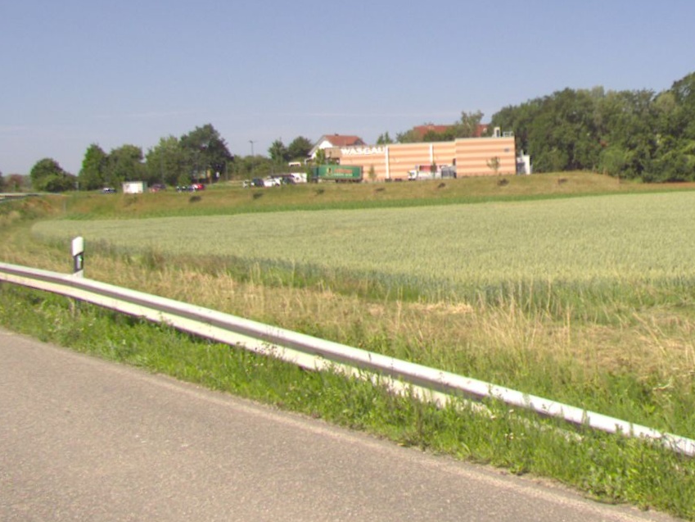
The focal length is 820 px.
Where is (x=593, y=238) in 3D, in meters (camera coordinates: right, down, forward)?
(8.46, -0.75, 27.26)

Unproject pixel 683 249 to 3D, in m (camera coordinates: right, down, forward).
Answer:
(9.47, -0.27, 21.91)

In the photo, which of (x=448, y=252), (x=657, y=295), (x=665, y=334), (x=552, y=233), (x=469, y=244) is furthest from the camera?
(x=552, y=233)

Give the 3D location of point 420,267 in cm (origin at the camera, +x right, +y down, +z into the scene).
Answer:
(185, 15, 2030)

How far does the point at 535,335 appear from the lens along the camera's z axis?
13314 mm

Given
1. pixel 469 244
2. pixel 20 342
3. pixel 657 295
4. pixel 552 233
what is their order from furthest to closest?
pixel 552 233 → pixel 469 244 → pixel 657 295 → pixel 20 342

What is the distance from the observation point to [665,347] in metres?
11.7

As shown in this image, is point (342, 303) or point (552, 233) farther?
point (552, 233)

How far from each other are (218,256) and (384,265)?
24.9 feet

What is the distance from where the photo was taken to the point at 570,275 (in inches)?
659

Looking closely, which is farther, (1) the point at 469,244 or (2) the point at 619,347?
(1) the point at 469,244

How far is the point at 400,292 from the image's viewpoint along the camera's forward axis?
61.3 ft

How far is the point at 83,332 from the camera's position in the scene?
10.5 meters

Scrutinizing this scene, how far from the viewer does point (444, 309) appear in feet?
55.2

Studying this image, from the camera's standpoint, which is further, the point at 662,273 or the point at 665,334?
the point at 662,273

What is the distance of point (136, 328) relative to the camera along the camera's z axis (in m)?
11.2

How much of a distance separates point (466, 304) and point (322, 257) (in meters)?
8.70

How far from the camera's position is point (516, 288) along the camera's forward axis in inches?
625

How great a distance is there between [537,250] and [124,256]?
17.3 meters

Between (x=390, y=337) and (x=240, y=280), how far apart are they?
33.0 feet

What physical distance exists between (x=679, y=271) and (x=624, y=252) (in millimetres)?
3825

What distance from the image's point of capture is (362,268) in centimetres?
2168

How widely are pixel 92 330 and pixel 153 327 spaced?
2.24 ft
